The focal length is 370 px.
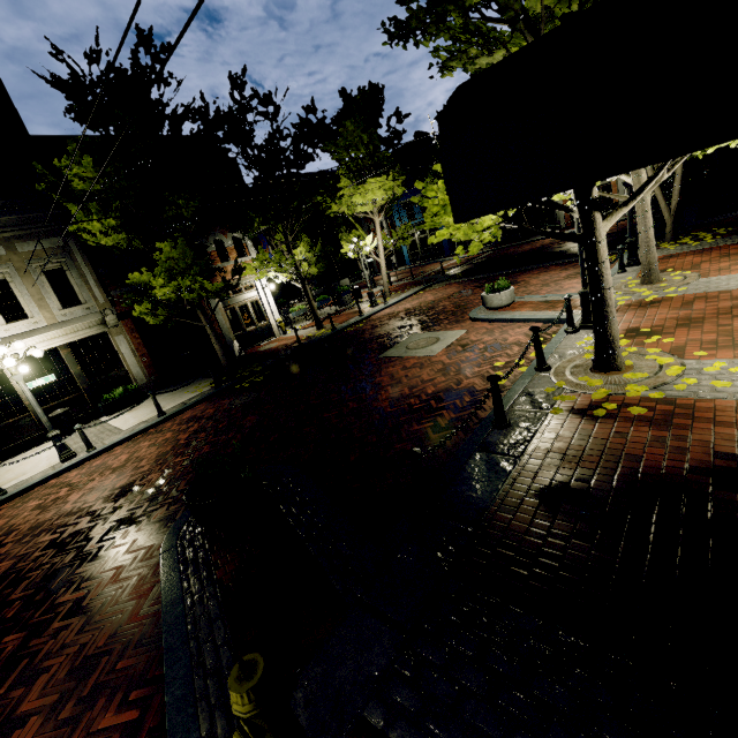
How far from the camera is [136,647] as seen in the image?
12.8 feet

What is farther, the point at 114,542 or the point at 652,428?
the point at 114,542

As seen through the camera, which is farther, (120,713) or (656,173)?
(656,173)

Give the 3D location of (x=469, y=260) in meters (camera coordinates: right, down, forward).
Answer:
(7.89, -8.52, 28.84)

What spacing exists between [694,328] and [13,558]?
1277 cm

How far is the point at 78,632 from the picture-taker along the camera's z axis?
4344 mm

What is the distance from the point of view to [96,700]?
3477 mm

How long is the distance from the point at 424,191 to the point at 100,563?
25.0 ft

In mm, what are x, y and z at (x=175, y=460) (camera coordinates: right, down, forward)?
(-4376, 2077, 8359)

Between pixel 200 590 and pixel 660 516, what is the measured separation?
4.82m

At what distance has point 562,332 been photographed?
27.3ft

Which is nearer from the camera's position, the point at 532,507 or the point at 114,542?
the point at 532,507

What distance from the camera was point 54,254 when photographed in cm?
1311

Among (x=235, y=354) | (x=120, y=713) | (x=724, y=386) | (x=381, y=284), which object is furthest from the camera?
(x=381, y=284)

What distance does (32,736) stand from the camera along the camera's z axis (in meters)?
3.33

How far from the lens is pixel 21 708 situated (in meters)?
3.62

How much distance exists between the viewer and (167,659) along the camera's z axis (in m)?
3.48

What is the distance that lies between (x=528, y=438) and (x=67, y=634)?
6.19 m

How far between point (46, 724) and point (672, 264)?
15.5m

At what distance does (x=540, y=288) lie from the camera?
1342 centimetres

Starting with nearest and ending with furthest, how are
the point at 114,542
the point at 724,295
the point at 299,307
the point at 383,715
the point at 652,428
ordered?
1. the point at 383,715
2. the point at 652,428
3. the point at 114,542
4. the point at 724,295
5. the point at 299,307

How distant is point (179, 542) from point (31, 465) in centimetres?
929

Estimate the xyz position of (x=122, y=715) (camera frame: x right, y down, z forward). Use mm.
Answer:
(-2176, 3063, 3262)
